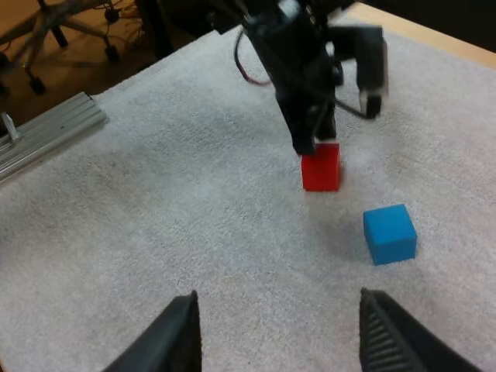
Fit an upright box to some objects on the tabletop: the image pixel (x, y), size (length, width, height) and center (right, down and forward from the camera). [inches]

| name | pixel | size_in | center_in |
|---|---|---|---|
| blue cube | [390, 235] | [1.7, 1.6, 1.6] | [5.4, 2.0, 18.3] |

